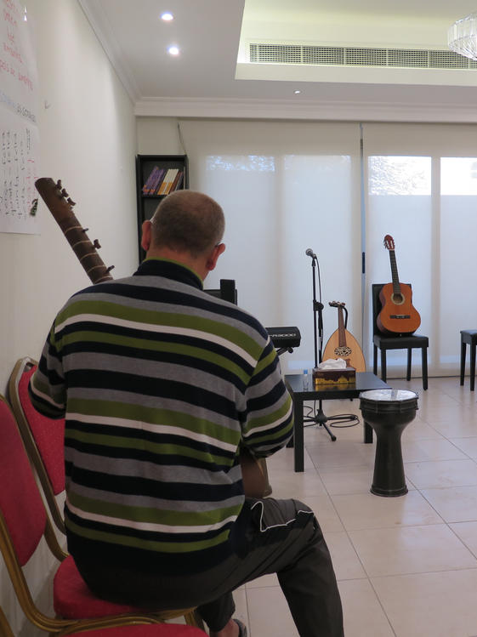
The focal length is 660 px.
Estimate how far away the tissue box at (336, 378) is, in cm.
405.1
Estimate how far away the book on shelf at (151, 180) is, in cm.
605.9
